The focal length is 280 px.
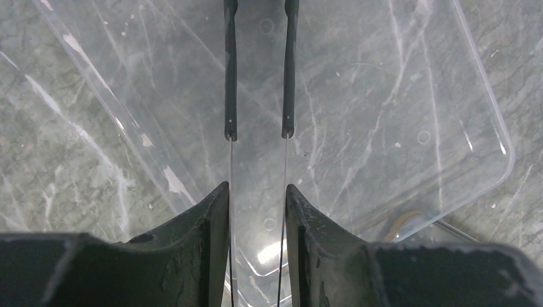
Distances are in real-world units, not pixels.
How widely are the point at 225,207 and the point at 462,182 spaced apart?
21.7 cm

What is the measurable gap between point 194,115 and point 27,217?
0.148m

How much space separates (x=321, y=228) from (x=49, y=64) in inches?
8.49

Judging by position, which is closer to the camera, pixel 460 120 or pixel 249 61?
pixel 249 61

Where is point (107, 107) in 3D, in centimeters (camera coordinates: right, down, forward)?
(-11.8, -3.5, 19.7)

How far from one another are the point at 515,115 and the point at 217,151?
0.246 m

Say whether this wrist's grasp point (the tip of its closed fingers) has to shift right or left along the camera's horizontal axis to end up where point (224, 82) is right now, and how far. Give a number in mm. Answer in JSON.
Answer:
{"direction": "left", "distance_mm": 28}

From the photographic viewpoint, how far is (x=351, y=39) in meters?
0.205

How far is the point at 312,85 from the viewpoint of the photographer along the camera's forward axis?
0.208 metres

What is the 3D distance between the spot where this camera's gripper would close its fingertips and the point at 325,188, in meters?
0.090

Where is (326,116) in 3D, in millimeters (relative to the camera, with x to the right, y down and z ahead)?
(43, -30, 213)

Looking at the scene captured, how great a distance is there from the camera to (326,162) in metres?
0.219

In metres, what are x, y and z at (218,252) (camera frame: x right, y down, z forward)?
(-0.019, 0.036, 0.102)

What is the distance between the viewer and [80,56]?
0.190 metres

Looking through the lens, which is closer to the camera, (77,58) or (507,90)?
(77,58)

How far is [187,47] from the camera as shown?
0.195m

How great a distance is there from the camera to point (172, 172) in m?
0.210

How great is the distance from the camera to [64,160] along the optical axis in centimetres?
20.1

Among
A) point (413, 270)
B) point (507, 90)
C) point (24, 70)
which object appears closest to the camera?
point (413, 270)

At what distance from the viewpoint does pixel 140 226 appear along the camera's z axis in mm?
215

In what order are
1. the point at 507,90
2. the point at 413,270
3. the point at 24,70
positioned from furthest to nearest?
the point at 507,90, the point at 24,70, the point at 413,270

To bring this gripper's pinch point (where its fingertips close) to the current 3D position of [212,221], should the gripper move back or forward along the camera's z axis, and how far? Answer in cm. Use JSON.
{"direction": "back", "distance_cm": 5.6}

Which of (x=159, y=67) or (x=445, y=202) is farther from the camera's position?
(x=445, y=202)

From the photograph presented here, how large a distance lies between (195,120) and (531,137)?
10.96 inches

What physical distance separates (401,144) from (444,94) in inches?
2.01

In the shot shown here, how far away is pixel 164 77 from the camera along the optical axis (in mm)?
197

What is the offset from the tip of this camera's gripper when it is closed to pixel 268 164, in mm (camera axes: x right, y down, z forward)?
(4, -11, 66)
